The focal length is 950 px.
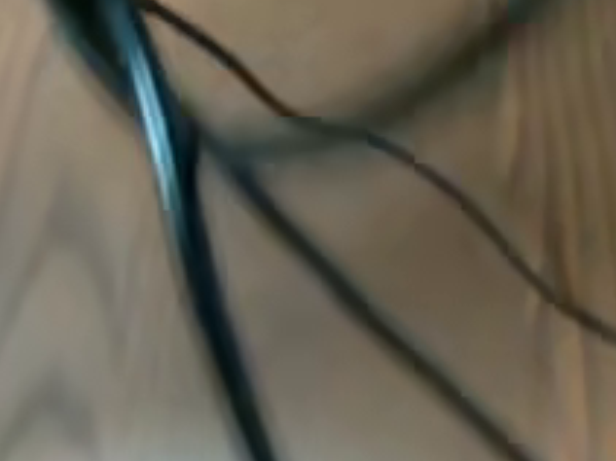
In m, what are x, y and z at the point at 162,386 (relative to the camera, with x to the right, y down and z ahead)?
(-0.065, 0.069, 0.429)

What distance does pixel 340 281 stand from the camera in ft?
1.424

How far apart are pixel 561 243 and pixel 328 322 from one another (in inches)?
4.29

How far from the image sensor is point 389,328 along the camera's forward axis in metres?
0.418

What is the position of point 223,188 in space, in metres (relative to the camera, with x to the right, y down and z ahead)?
(-0.042, -0.022, 0.473)

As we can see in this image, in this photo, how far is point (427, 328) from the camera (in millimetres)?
414

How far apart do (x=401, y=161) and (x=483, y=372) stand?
4.43 inches

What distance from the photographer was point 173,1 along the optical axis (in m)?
0.546

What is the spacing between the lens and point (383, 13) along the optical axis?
505 millimetres

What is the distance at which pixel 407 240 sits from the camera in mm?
437

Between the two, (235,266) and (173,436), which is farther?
(235,266)

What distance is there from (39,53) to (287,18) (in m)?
0.149

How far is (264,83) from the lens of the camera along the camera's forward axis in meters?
0.500

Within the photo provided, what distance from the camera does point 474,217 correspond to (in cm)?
43.5

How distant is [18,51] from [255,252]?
212 millimetres

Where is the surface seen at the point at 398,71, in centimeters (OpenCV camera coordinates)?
(4.7, -8.2, 48.4)

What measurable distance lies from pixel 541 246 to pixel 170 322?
17.2 centimetres

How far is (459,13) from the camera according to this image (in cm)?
49.4

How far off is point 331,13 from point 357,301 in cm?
17.4
